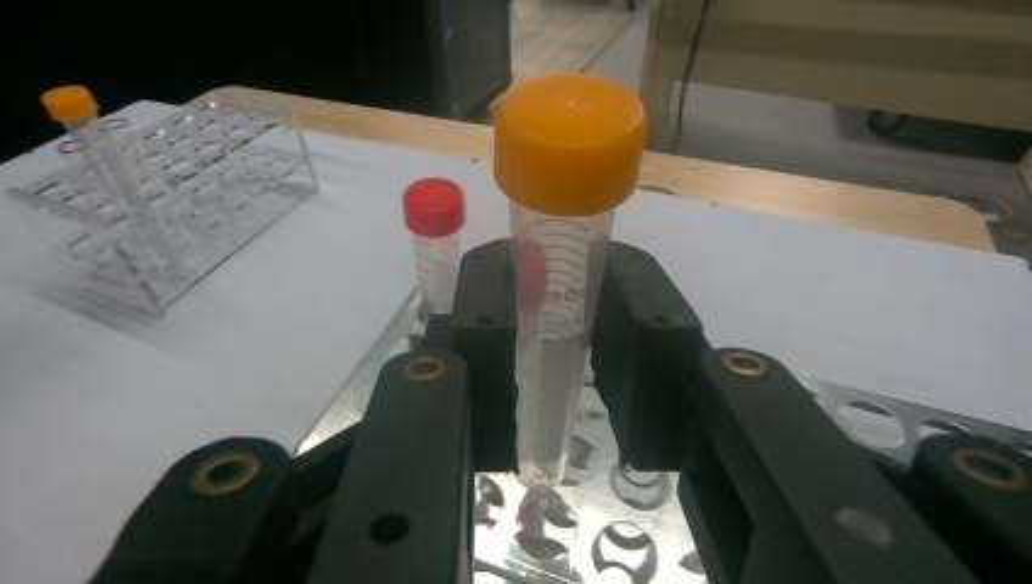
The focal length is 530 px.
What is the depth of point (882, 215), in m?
0.421
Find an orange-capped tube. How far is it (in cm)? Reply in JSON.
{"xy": [570, 115], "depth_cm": 6.5}
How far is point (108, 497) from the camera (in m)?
0.241
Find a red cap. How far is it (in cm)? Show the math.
Position in the image: (434, 212)
Edges: (434, 178), (434, 237)
Apparent span = 237 - 178 = 59 px
True span ≈ 2.0 cm
Distance from the camera = focal length * true span / apparent span = 530 * 2.0 / 59 = 18.0 cm
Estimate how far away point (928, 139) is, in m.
1.873
